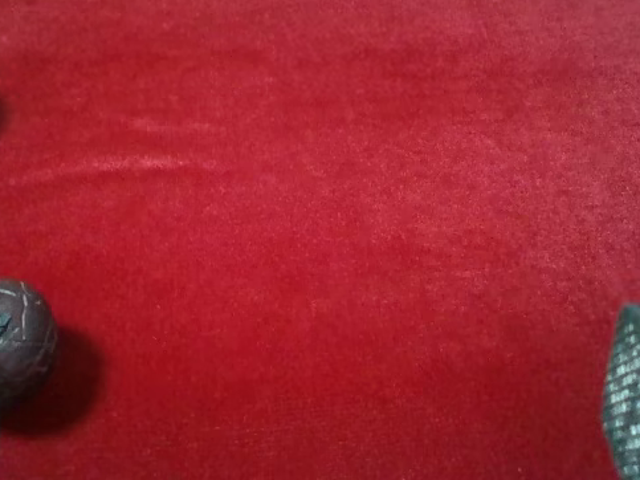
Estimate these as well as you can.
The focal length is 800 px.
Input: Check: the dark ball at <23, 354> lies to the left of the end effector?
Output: yep
